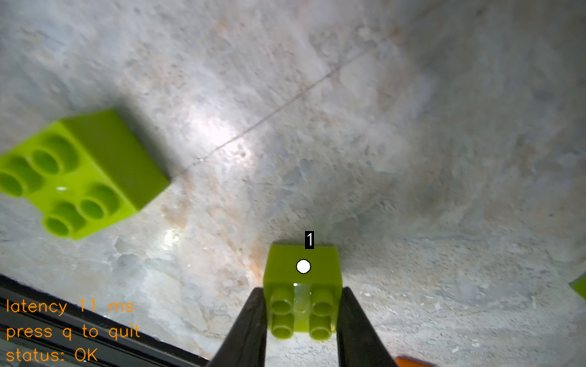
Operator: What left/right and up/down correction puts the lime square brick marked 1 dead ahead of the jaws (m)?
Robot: 0.001 to the right, 0.019 up
